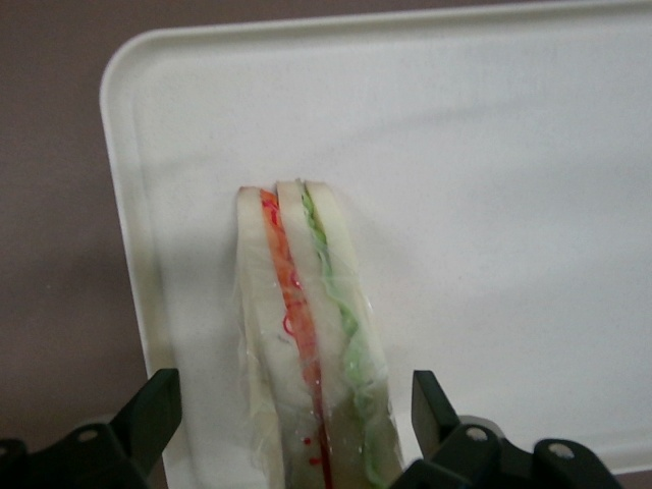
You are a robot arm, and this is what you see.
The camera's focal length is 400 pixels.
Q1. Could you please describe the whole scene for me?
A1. A sandwich in clear wrapping, with white bread and red and green fillings, lies on a white tray with rounded corners. The tray rests on a plain brownish surface. Two black gripper fingers reach in from the bottom of the view, on either side of the sandwich.

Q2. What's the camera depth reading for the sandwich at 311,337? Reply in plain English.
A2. Looks like 15.2 cm.

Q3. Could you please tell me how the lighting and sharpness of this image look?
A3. The image is rather dim and slightly soft, though the main items are still clear.

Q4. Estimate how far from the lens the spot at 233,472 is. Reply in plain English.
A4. Its depth is about 23.1 cm.

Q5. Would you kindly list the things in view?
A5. Wrapped sandwich, white tray, black gripper fingers, brown surface

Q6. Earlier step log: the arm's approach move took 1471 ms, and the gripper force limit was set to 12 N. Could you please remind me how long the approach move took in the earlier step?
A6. The approach move took 1471 ms.

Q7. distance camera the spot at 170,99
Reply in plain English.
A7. 19.9 cm.

